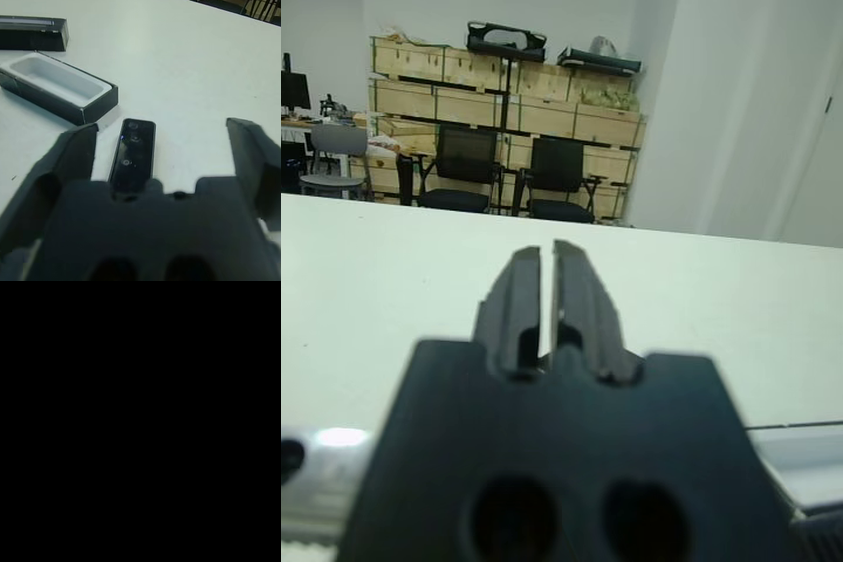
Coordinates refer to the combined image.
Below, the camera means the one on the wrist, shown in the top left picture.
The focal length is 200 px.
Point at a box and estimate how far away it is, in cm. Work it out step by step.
Pixel: (44, 98)
Opposite edges: (4, 62), (108, 111)
Span in the image = sqrt((108 - 4)^2 + (111 - 62)^2) = 115 px
Actual span ≈ 10.7 cm
Depth = focal length * actual span / span in the image = 200 * 10.7 / 115 = 18.6 cm
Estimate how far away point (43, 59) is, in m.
0.201
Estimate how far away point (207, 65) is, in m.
0.299
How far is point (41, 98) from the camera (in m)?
0.173
